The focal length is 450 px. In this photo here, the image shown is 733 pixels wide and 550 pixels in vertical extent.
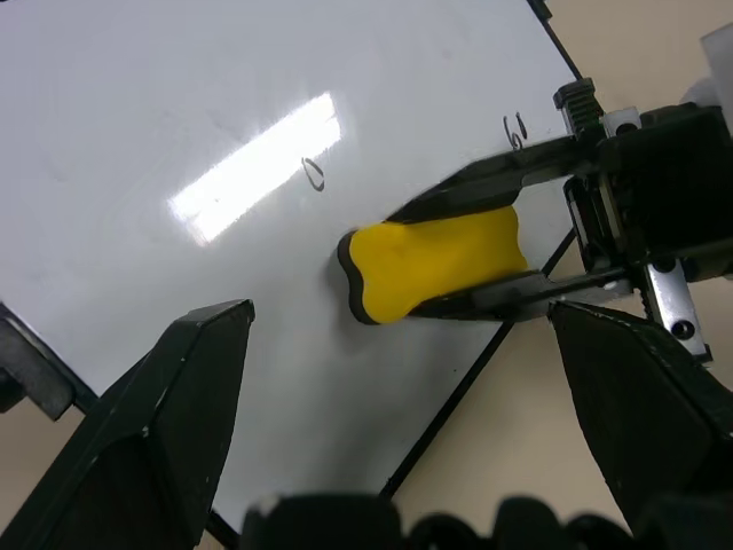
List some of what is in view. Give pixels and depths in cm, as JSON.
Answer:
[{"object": "eraser", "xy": [430, 261], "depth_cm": 15.1}]

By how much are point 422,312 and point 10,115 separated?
5.21 inches

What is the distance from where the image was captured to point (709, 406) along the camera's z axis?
0.200 ft

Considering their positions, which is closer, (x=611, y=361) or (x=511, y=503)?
(x=511, y=503)

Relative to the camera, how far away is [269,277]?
0.146m

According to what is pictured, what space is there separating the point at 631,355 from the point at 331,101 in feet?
0.445

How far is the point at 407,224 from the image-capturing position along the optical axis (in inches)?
6.03

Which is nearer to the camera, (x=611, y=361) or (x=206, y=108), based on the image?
(x=611, y=361)

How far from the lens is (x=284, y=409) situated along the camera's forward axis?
5.53 inches

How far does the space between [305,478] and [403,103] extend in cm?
14.5

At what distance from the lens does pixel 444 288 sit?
15.1cm

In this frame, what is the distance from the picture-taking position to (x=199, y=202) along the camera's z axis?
140mm

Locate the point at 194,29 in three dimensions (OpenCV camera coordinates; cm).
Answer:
(-5.7, -8.2, 14.8)

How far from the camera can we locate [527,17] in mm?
235

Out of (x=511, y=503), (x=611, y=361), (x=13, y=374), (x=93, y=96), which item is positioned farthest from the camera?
(x=93, y=96)

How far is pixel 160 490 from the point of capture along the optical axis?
2.45 inches

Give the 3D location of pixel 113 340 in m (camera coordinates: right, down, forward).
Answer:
(-0.069, 0.018, 0.122)

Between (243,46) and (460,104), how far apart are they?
0.096m
